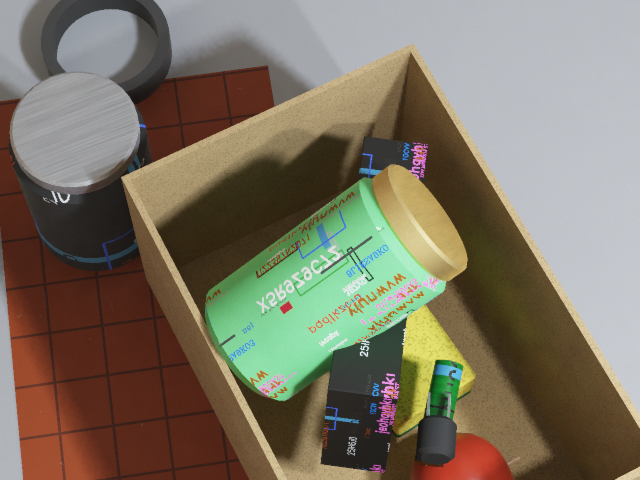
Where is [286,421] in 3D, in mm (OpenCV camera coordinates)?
(-22, 121, 1143)

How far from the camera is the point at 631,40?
1258mm

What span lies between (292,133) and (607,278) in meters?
0.259

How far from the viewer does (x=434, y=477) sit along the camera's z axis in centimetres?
106.5

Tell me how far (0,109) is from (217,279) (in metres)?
0.207

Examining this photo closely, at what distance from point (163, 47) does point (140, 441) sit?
286mm

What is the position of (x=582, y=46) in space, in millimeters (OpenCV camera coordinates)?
(193, -142, 1256)

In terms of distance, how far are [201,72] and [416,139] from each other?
19.3cm

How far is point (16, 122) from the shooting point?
3.515 feet

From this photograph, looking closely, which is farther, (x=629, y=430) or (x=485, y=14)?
(x=485, y=14)

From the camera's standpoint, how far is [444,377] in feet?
3.494

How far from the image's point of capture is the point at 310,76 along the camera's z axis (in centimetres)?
124.5

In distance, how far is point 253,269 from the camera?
38.75 inches

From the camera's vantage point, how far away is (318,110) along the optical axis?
1.070 m

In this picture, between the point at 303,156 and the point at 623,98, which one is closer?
the point at 303,156

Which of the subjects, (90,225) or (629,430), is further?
(90,225)

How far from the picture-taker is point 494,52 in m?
1.254

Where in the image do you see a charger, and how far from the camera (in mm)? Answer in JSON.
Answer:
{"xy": [436, 437], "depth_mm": 1030}

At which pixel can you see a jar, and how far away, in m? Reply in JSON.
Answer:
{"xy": [79, 166], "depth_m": 1.060}
